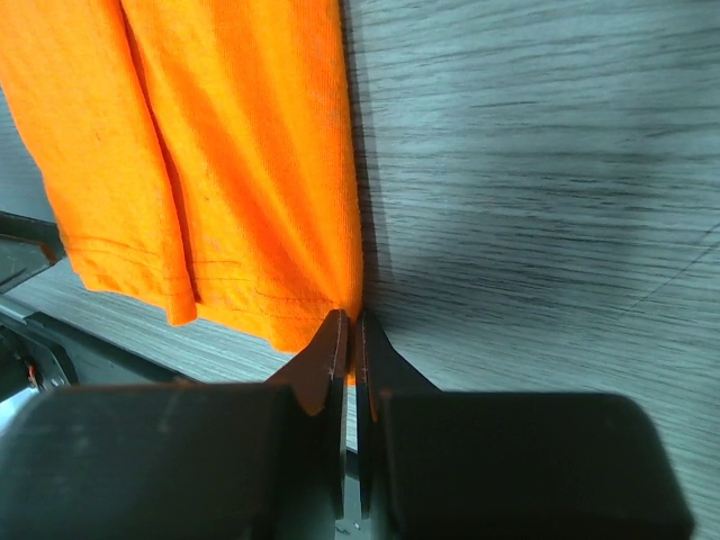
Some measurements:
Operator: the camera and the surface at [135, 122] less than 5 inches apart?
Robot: no
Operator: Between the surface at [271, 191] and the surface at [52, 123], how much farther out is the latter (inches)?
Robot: That's about 2.8 inches.
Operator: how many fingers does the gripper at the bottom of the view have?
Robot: two fingers
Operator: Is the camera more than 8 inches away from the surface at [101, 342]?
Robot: yes
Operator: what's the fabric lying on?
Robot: the orange fabric is lying on a grey wood-grain surface.
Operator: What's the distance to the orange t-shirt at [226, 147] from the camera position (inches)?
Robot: The camera is 5.6 inches from the orange t-shirt at [226, 147].
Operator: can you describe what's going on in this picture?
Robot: a dark two-fingered gripper is at the edge of a piece of bright orange fabric with stitched hems, possibly a t-shirt. the fabric is spread over a grey wood-grain surface. some dark mechanical parts show at the left edge.
